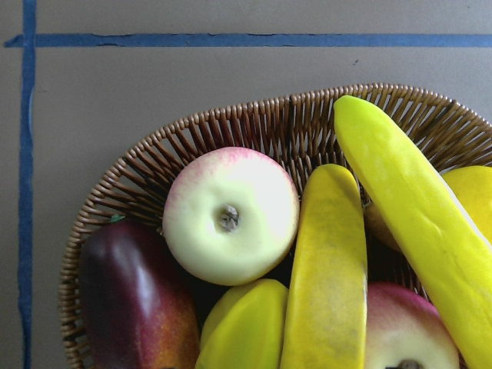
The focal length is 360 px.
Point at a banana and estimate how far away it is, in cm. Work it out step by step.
Location: (444, 247)
Opposite edges: (398, 242), (461, 205)
Size in pixels = √((461 − 398)² + (242 − 205)²) = 73 px
Physical size ≈ 3.4 cm
Distance from the camera = focal length × physical size / size in pixels = 360 × 3.4 / 73 = 16.8 cm
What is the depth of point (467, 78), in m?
0.276
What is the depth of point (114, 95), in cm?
25.9
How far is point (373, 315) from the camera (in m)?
0.194
